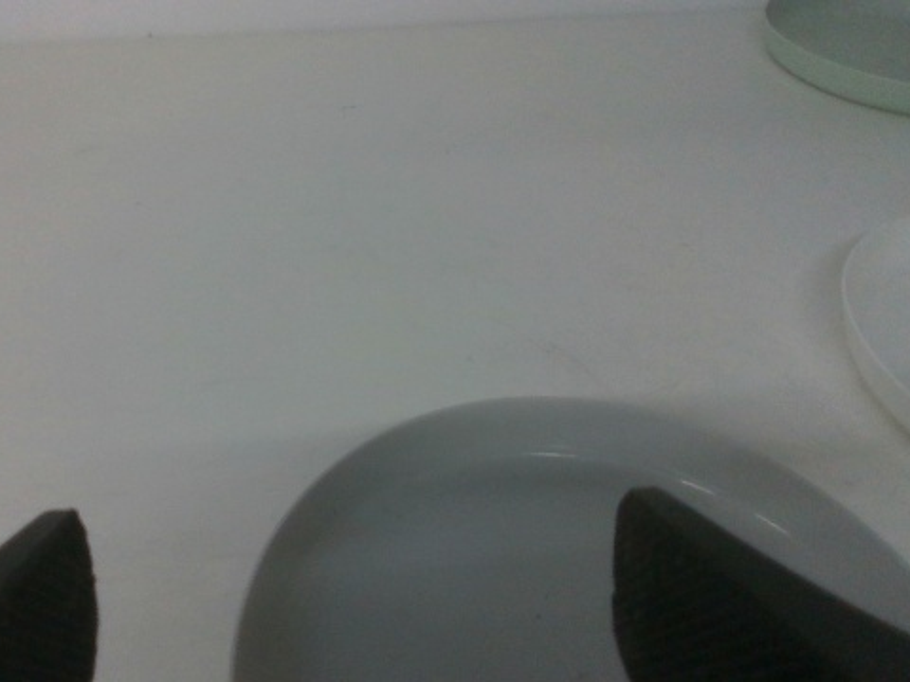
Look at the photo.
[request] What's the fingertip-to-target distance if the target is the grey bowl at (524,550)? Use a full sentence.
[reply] From the fingertips, the distance to the grey bowl at (524,550) comes to 0.145 metres.
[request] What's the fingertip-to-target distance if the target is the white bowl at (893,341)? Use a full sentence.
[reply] From the fingertips, the distance to the white bowl at (893,341) comes to 0.286 metres.
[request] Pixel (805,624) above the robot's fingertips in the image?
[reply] No.
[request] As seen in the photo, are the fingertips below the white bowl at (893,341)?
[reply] Yes.
